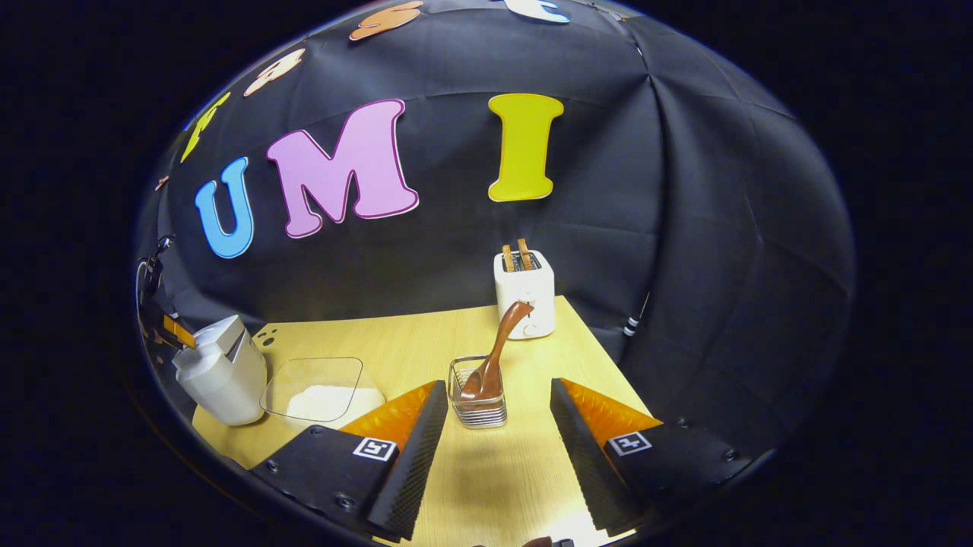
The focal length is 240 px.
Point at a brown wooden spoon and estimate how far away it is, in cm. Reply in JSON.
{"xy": [497, 349], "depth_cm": 33.8}
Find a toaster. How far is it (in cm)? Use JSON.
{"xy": [524, 292], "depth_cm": 48.1}
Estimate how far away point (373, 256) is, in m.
0.569
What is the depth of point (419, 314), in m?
0.710
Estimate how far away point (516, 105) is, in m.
0.396
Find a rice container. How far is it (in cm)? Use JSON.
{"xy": [319, 392], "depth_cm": 36.9}
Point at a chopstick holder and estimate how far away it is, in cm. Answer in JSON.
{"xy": [476, 407], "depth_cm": 29.5}
